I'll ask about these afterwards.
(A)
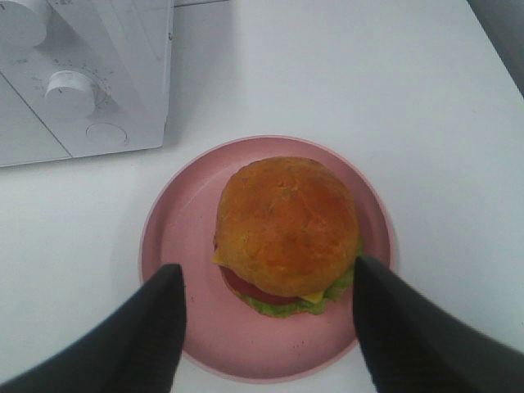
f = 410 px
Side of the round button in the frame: left.
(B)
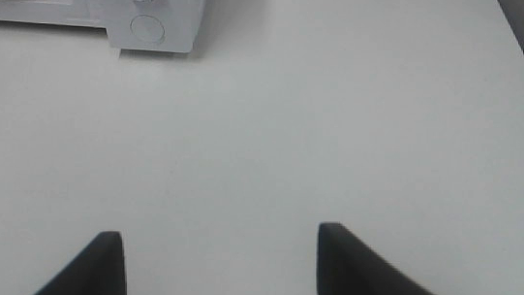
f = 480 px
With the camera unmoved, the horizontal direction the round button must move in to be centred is right.
